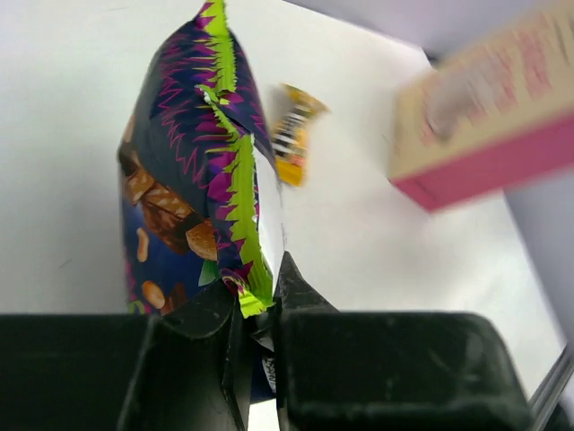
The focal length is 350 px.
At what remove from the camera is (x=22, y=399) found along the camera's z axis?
2.9 cm

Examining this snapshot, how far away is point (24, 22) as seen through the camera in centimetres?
29.2

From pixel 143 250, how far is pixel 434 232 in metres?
0.509

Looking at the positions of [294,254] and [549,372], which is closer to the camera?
[294,254]

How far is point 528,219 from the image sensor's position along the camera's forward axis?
79.5cm

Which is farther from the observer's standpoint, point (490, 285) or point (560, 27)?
point (490, 285)

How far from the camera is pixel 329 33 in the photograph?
563mm

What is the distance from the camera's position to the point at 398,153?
1.752 feet

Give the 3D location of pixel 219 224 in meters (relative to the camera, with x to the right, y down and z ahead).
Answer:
(-0.019, 0.002, 0.107)

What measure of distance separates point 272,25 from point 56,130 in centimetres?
33.0

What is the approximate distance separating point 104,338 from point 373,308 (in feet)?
1.409

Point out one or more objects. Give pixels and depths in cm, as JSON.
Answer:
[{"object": "snack bag", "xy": [178, 197], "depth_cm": 13.2}]

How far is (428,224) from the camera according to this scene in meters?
0.559

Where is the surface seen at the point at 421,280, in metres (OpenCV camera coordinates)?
(0.202, 0.088, 0.502)

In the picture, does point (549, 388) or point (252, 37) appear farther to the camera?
point (549, 388)

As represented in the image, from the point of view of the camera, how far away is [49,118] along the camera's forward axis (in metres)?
0.281

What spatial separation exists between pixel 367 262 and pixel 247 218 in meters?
0.370

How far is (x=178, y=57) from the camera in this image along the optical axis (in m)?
0.138
